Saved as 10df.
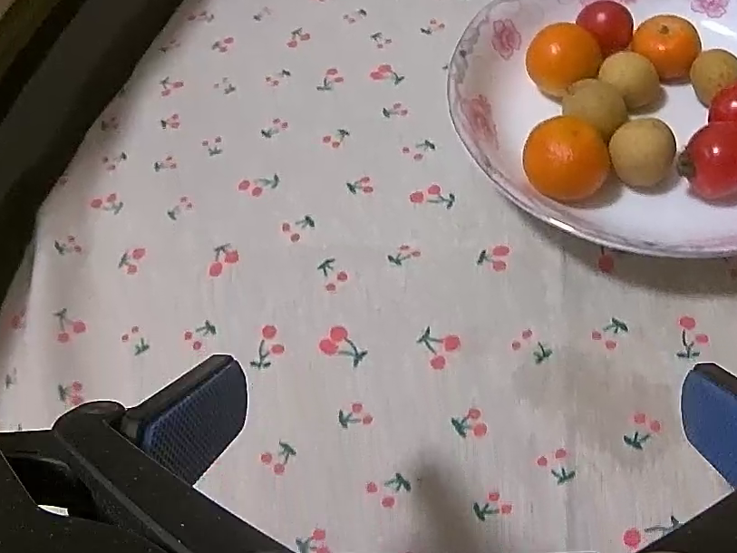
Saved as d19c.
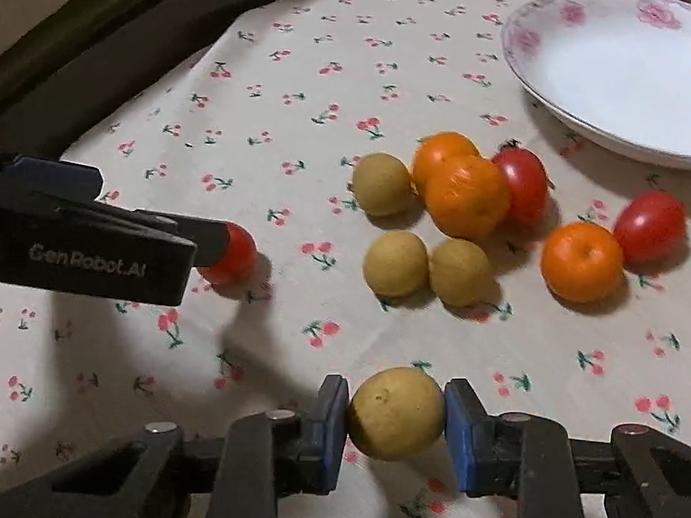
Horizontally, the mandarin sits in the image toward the right.
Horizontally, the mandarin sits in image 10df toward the right.
